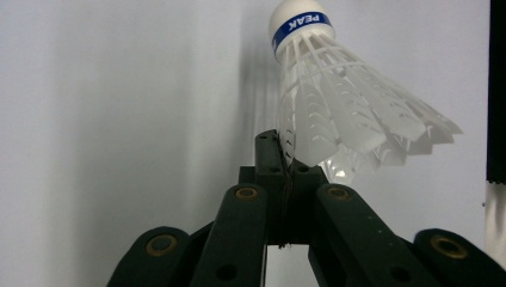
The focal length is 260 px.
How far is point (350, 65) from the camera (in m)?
0.08
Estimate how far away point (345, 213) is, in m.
0.07
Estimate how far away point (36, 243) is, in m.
0.13
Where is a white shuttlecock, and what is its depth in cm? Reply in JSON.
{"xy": [356, 123], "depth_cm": 8.0}
